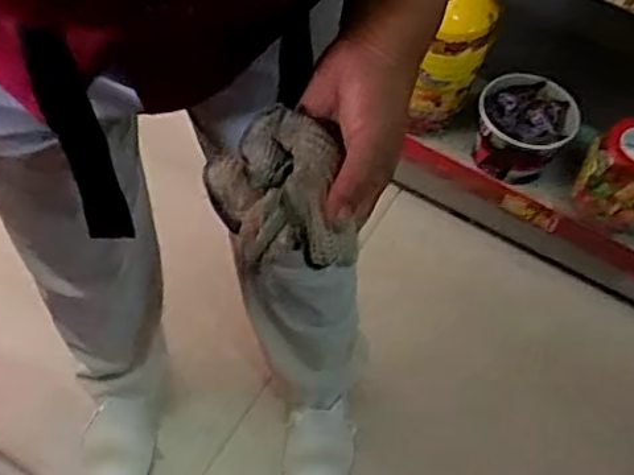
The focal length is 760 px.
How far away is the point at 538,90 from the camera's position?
1.200m

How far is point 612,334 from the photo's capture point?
4.482 ft

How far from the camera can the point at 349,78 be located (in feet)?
1.521

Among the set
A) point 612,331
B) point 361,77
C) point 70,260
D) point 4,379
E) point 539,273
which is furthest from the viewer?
point 539,273

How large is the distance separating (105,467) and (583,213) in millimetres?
784

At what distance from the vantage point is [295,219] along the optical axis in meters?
0.461

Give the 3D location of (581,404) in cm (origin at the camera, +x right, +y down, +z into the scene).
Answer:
(44.7, 28.2, 129.8)

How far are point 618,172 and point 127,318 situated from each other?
72.5 cm

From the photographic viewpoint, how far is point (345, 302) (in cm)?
93.5

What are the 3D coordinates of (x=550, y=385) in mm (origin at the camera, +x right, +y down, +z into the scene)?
(407, 259, 1342)

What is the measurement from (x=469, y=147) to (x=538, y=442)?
19.39 inches

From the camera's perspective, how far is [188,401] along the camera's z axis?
1.110 meters

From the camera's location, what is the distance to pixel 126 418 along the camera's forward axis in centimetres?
108.7

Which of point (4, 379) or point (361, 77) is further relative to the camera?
point (4, 379)

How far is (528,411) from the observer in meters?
1.316

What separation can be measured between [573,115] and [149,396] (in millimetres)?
762

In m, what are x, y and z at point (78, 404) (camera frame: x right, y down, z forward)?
(-0.342, 0.240, 1.085)

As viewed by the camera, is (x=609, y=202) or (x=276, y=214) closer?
(x=276, y=214)

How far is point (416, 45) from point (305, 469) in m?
0.791

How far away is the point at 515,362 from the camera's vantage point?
1403mm

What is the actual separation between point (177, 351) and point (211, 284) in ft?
0.364

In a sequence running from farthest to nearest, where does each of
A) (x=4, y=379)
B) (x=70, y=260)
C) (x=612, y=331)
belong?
(x=612, y=331)
(x=4, y=379)
(x=70, y=260)
